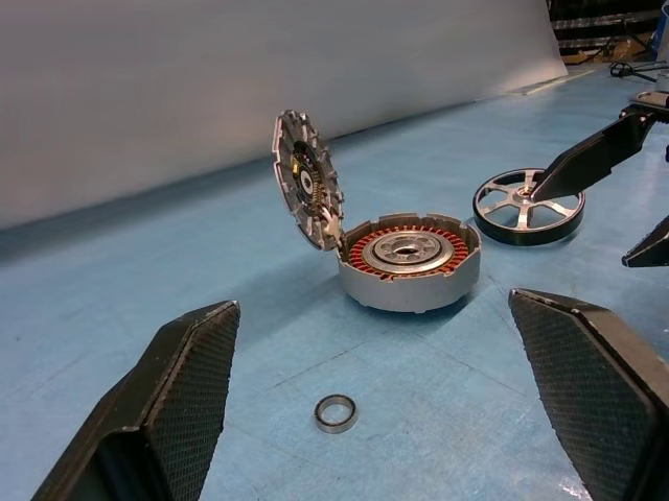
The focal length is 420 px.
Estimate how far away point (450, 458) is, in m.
0.173
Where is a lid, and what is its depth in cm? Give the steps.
Location: (305, 172)
Edges: (284, 112), (332, 248)
Size in pixels = √((332 - 284)² + (248 - 112)²) = 144 px
Physical size ≈ 9.1 cm
Depth = focal length · physical size / size in pixels = 420 · 9.1 / 144 = 26.5 cm
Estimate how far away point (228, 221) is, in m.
0.425
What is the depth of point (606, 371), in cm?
6.9
